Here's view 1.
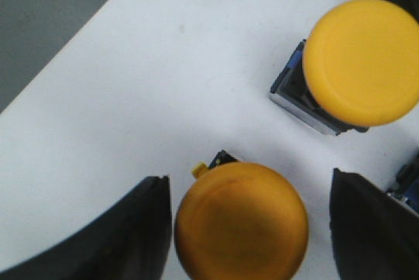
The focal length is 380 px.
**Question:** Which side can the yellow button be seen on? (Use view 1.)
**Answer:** right

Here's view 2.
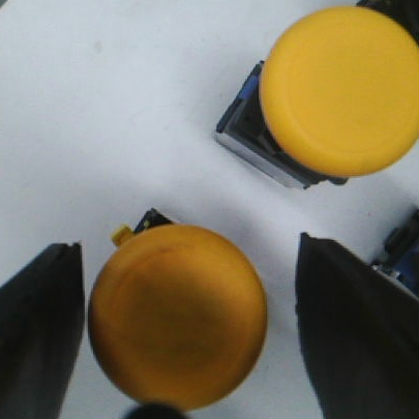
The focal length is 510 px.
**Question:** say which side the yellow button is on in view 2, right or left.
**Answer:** right

